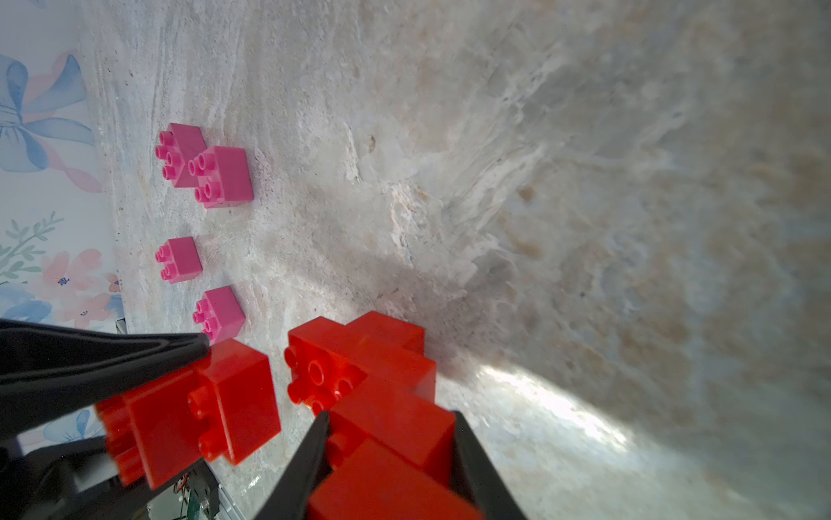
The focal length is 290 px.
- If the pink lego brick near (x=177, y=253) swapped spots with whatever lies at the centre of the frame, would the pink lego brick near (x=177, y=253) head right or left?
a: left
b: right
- b
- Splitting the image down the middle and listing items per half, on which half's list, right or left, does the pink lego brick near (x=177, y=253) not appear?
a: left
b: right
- b
